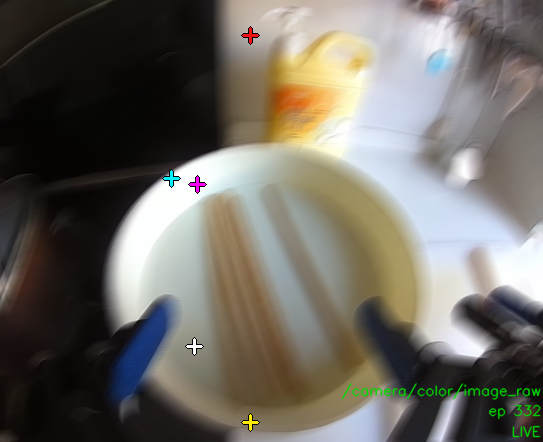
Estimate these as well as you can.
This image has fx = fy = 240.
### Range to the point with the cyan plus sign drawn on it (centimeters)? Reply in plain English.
Somewhere near 24.0 centimeters.

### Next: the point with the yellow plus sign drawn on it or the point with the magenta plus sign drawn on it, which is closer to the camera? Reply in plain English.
The point with the yellow plus sign drawn on it, I think.

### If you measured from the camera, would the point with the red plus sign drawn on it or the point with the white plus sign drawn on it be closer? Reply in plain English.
The point with the white plus sign drawn on it, I think.

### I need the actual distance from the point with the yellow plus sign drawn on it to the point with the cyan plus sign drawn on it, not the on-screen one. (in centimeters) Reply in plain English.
23.8 centimeters or so.

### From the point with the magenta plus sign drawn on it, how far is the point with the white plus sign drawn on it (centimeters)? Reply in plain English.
Roughly 18.0 centimeters in a straight line.

